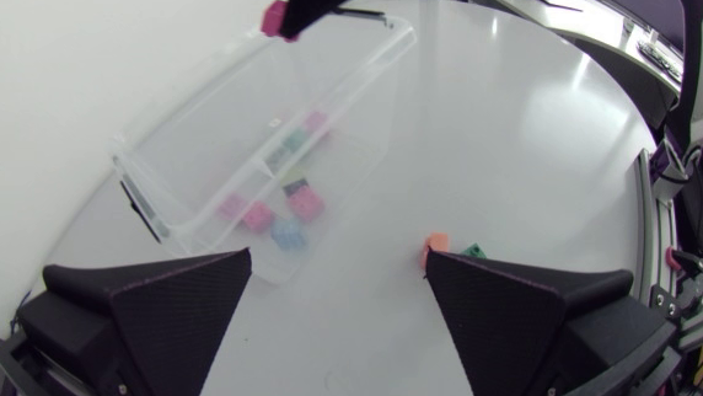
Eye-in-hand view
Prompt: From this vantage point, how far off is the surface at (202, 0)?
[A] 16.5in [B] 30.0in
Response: [A] 16.5in

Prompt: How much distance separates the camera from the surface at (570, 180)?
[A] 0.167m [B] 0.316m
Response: [B] 0.316m

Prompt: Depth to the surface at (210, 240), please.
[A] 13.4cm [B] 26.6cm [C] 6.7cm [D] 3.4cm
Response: [A] 13.4cm

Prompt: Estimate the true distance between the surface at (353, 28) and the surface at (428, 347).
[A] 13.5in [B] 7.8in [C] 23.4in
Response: [A] 13.5in

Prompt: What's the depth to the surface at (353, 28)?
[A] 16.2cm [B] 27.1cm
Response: [B] 27.1cm

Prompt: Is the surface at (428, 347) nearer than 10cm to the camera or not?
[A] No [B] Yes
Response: [A] No

